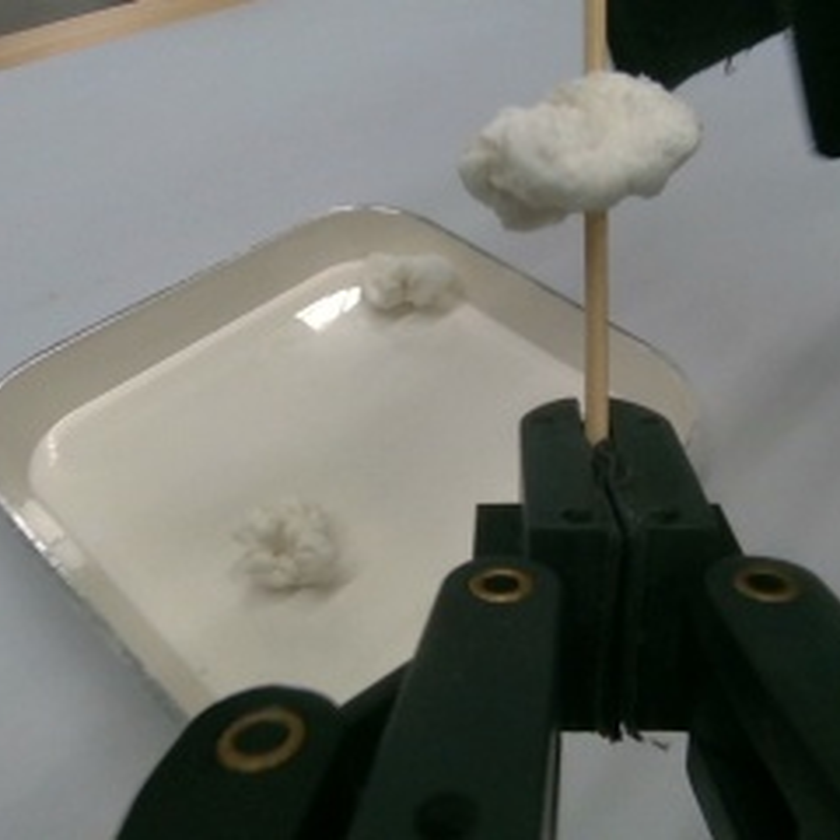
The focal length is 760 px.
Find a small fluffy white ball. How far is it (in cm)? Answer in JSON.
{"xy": [285, 561], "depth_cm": 17.6}
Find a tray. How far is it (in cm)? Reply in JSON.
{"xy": [250, 393], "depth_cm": 22.3}
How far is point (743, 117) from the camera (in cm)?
36.1
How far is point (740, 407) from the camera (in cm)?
23.2
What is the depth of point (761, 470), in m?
0.216
